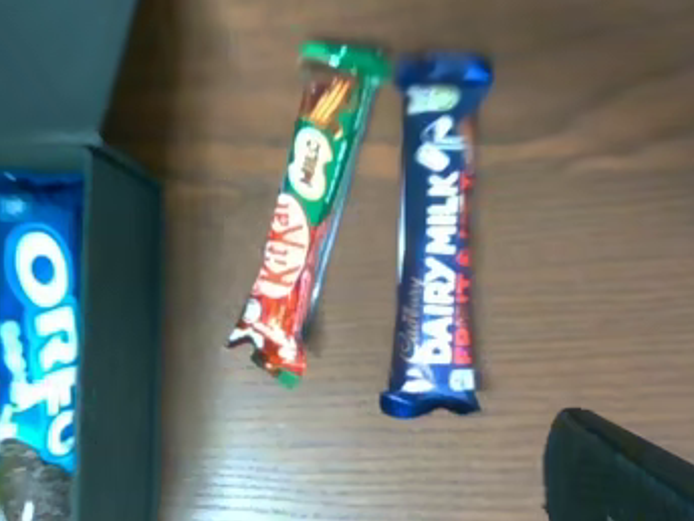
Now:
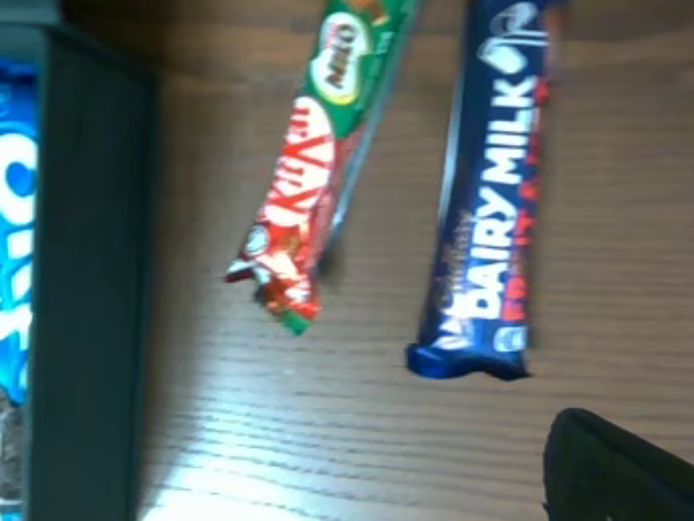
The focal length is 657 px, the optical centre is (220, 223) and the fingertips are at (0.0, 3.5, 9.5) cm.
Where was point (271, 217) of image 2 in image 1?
[263, 290]
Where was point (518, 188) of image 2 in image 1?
[455, 257]
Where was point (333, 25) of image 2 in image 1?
[302, 139]
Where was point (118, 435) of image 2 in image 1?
[138, 493]
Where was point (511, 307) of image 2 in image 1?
[459, 353]
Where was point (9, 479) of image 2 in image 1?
out of view
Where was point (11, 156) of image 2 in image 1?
[36, 251]
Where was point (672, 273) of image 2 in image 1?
[582, 320]
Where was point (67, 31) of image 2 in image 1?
[104, 149]
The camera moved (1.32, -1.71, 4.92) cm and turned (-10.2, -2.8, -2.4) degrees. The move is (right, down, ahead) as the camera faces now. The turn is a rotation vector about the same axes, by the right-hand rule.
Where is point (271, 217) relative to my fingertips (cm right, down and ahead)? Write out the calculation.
In image 1: (263, 290)
Lens distortion: small
Corrected for the turn = (263, 290) rotated by (10.2, 2.8, 2.4) degrees = (295, 175)
Parallax in y = 175 − 217 = -42 px
Pixels from centre = 175 − 223 = -48 px
Depth = (focal length × move down − pixels from centre × move ahead) / parallax = (657 × (-1.71) − (-48) × 4.92) / (-42) = (-1123.47 − (-236.16)) / (-42) = -887.31 / (-42) = 21.1 cm
Right of the camera = (x − centre x) × depth / focal length = (271 − 220) × 21.1 / 657 = 1.6 cm
Down from the camera = (y − centre y) × depth / focal length = (217 − 223) × 21.1 / 657 = -0.2 cm
Offset = (right, down, depth) − fingertips = (1.6, -0.2, 21.1) − (0.0, 3.5, 9.5) = (1.6, -3.7, 11.6) cm
Between the fingers? no
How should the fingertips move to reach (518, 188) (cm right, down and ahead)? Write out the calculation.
In image 1: (455, 257)
Lens distortion: small
Corrected for the turn = (455, 257) rotated by (10.2, 2.8, 2.4) degrees = (494, 150)
Parallax in y = 150 − 188 = -38 px
Pixels from centre = 150 − 223 = -73 px
Depth = (focal length × move down − pixels from centre × move ahead) / parallax = (657 × (-1.71) − (-73) × 4.92) / (-38) = (-1123.47 − (-359.16)) / (-38) = -764.31 / (-38) = 20.1 cm
Right of the camera = (x − centre x) × depth / focal length = (518 − 220) × 20.1 / 657 = 9.1 cm
Down from the camera = (y − centre y) × depth / focal length = (188 − 223) × 20.1 / 657 = -1.1 cm
Offset = (right, down, depth) − fingertips = (9.1, -1.1, 20.1) − (0.0, 3.5, 9.5) = (9.1, -4.6, 10.6) cm
Between the fingers? no
